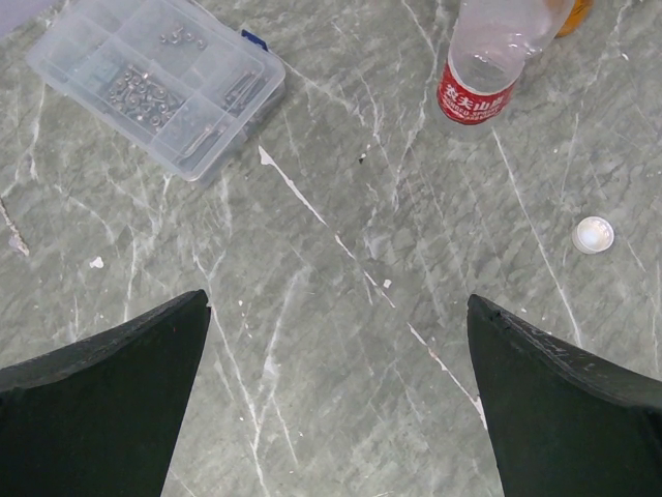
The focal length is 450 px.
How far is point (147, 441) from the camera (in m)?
0.11
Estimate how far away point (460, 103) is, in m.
0.35
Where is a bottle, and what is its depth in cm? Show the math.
Pixel: (506, 28)
Edges: (455, 25), (520, 71)
Apparent span = sqrt((520 - 455)^2 + (71 - 25)^2) = 80 px
True span: about 5.6 cm
Distance = focal length * true span / apparent span = 450 * 5.6 / 80 = 31.5 cm
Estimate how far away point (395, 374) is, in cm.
37.1
